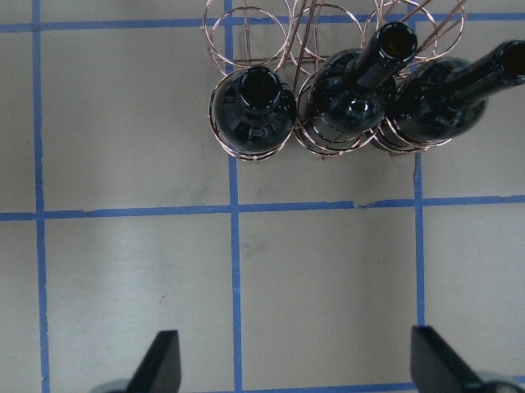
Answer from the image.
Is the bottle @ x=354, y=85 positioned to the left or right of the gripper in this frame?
The answer is right.
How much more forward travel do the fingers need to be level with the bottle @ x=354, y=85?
147 millimetres forward.
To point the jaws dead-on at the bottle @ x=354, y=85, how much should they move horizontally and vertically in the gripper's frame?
You'd move 58 millimetres right and 132 millimetres up.
